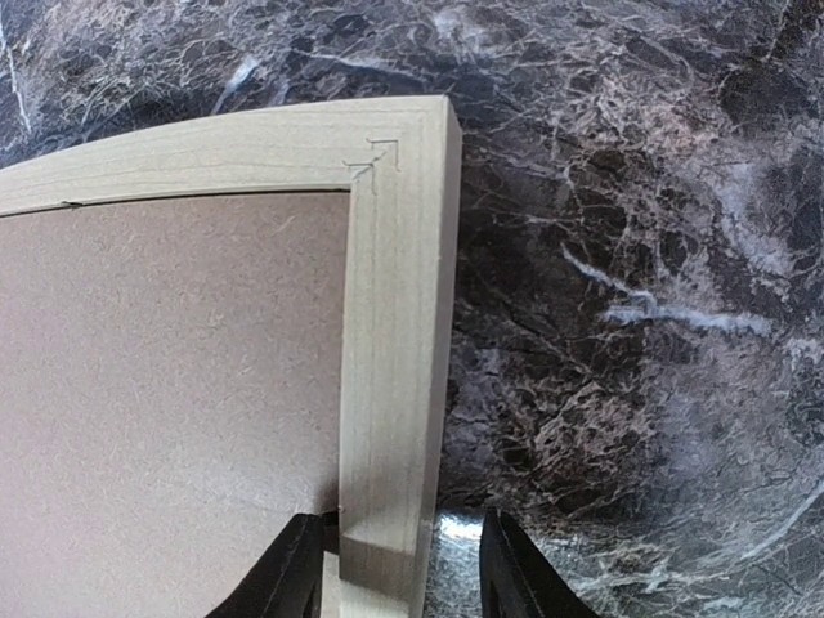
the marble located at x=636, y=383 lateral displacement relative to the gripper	Right 57 mm
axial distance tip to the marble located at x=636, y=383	16 mm
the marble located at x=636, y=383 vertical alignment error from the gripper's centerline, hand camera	Up 30 mm
